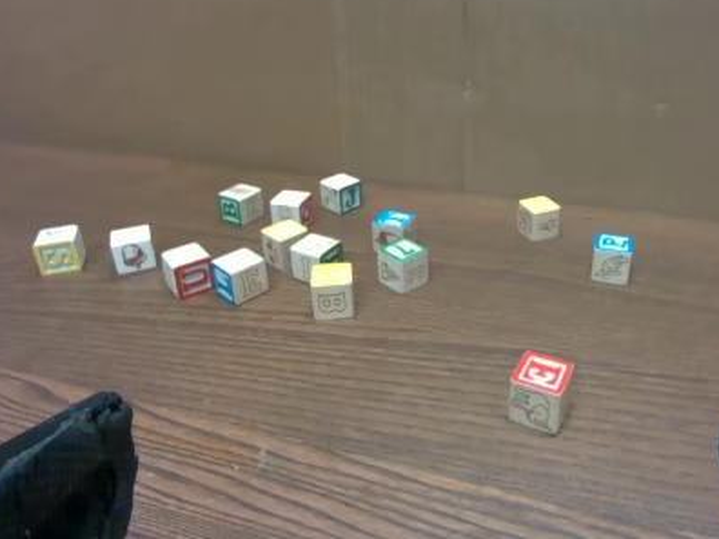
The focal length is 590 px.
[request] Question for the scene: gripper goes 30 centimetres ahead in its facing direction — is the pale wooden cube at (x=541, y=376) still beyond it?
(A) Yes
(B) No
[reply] (B)
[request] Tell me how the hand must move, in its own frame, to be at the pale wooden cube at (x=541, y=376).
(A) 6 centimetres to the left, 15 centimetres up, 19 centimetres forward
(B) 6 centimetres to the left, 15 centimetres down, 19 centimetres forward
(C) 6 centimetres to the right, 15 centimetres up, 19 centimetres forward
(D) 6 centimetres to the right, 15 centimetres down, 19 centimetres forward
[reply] (D)
